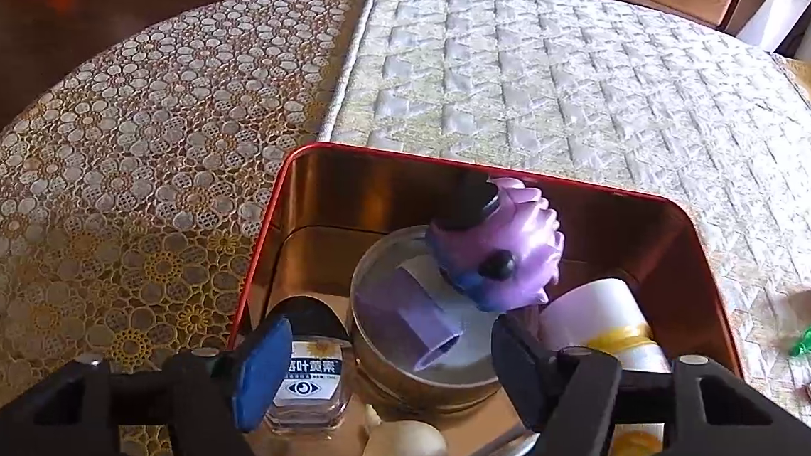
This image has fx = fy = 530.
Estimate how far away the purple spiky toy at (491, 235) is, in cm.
18.9
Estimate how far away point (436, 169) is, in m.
0.212
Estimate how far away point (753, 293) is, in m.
0.267
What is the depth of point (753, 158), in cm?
36.8
